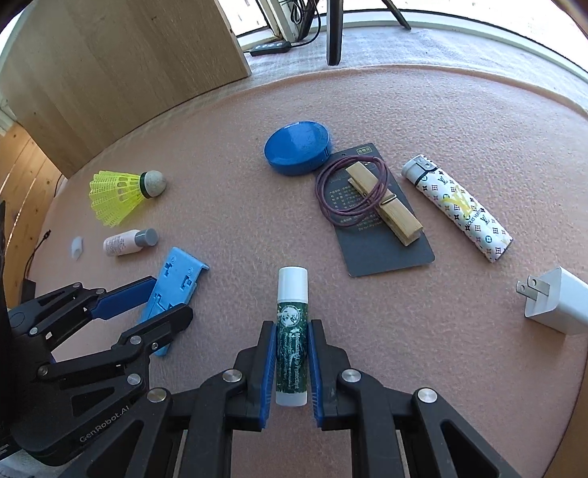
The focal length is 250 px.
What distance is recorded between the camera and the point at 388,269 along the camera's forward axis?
0.128 meters

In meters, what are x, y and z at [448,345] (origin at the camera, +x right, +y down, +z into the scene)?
(0.082, 0.054, 0.102)

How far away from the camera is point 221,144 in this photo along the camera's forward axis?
0.222 metres

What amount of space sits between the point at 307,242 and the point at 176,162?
0.590ft

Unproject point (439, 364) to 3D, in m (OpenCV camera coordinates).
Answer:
(0.076, 0.063, 0.100)

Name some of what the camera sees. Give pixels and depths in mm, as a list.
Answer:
- stand [182, 275]: 160 mm
- green lip balm tube [292, 291]: 118 mm

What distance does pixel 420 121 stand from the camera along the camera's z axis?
16.7cm

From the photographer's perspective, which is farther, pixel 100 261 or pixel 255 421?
pixel 100 261

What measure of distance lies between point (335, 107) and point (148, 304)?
0.742 ft

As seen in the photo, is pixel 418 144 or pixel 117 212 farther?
pixel 117 212

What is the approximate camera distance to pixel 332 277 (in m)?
0.138

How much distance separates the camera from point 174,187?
21.8cm

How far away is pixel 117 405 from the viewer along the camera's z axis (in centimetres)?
6.7

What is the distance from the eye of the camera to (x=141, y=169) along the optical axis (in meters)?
0.263

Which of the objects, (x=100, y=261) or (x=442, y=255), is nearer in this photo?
(x=442, y=255)

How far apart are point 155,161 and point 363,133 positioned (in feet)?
0.772

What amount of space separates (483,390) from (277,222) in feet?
0.539

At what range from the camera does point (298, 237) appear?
154mm
